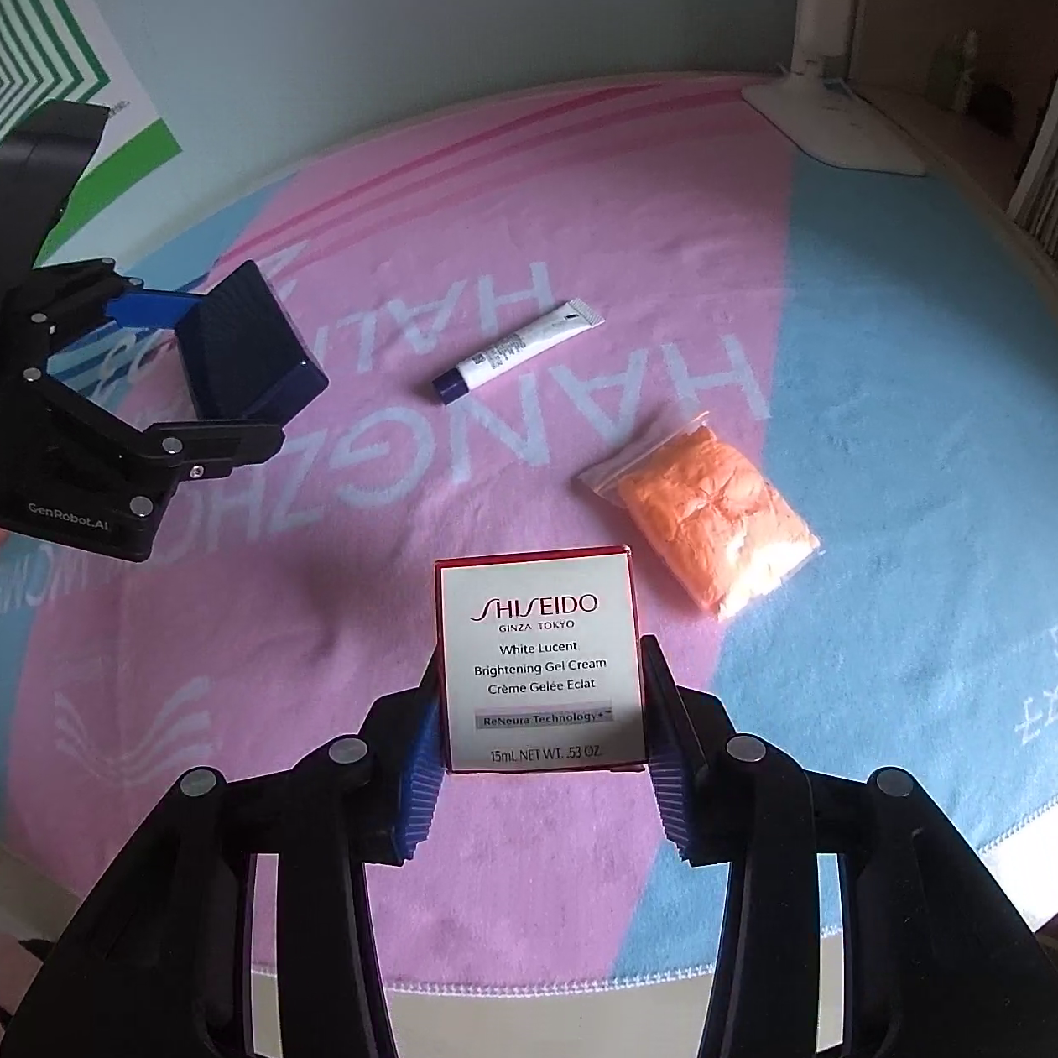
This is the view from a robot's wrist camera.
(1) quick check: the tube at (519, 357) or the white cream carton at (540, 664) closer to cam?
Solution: The white cream carton.
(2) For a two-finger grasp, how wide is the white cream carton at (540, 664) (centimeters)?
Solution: 3.6 centimeters.
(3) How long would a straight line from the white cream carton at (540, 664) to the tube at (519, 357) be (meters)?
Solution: 0.155 meters.
